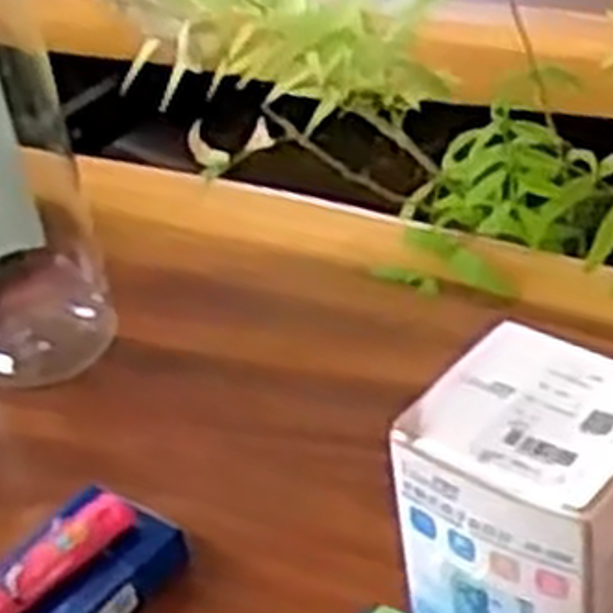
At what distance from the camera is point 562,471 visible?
52.1 centimetres

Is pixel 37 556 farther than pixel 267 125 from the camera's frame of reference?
No

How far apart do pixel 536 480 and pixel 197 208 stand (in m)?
0.346

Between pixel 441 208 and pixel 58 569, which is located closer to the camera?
pixel 58 569

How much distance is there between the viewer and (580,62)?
0.925m

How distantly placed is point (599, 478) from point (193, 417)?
1.049ft

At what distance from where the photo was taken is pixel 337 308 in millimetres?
818

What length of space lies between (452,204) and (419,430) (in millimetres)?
308

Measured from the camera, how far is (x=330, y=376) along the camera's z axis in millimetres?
808

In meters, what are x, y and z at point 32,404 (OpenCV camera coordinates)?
(-0.151, 0.054, 0.811)

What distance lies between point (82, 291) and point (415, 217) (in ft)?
0.637

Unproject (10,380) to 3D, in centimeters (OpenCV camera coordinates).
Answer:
(-16.3, 4.1, 81.3)

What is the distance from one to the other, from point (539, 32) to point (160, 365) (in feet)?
1.052

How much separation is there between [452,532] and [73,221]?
1.043 ft

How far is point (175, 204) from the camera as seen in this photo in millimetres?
810

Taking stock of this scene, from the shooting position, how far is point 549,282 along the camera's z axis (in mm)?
777

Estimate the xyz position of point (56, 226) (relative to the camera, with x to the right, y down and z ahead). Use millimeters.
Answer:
(-135, -42, 799)

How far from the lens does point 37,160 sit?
2.515 ft

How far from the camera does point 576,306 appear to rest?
0.776 m

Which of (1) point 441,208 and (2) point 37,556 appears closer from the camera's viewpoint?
(2) point 37,556

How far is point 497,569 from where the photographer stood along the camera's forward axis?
54.8 centimetres
